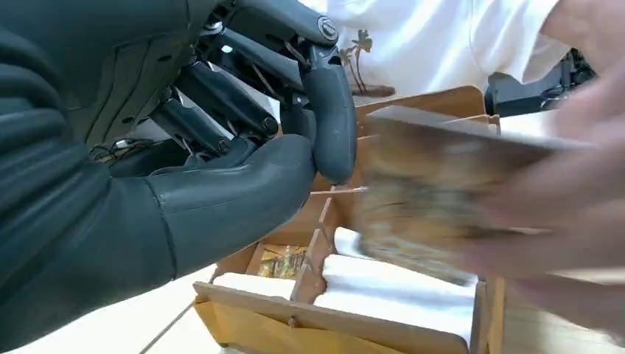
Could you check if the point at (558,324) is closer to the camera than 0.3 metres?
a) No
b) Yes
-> b
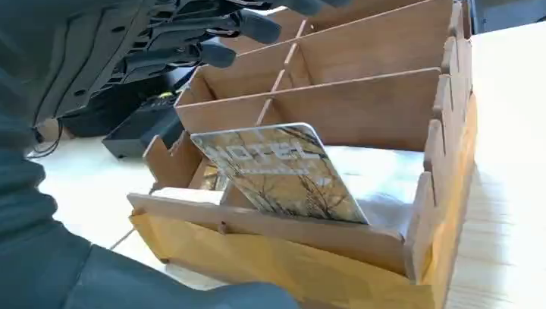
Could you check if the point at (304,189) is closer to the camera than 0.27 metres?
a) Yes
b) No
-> a
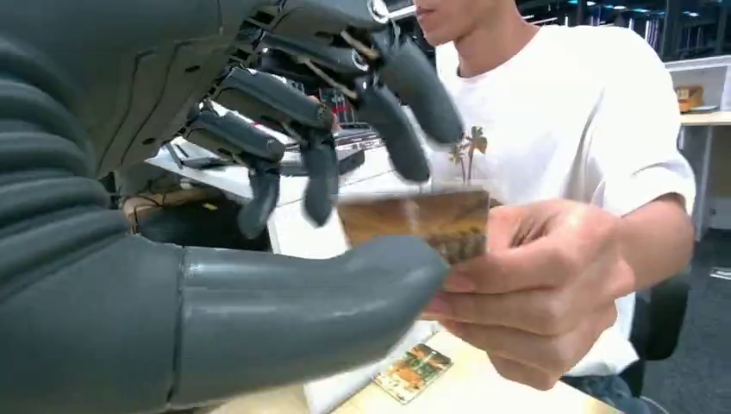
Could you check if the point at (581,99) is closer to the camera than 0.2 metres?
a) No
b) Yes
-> a
